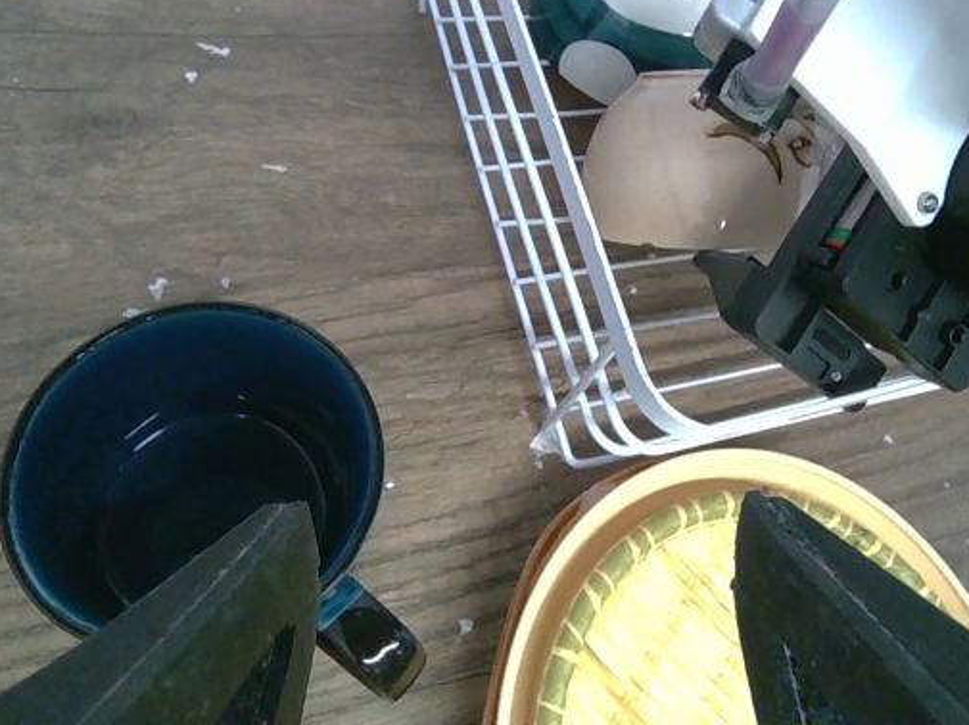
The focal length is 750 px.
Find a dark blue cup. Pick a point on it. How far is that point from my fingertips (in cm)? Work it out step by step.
Where the fingertips would meet: at (526, 544), depth: about 9.5 cm
Dark blue cup: at (204, 413), depth: about 26.1 cm
Forward = object depth - fingertip depth = 26.1 - 9.5 = 16.6 cm
Right of the fingertips: about -11.1 cm
Down from the fingertips: about 1.5 cm
Straight-line distance = sqrt(forward^2 + right^2 + down^2) = sqrt(16.6^2 + (-11.1)^2 + 1.5^2) = 20.0 cm
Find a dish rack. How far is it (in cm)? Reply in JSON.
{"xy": [643, 374], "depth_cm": 20.5}
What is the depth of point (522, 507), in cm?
29.4
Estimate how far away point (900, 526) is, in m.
0.297
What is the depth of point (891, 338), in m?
0.209
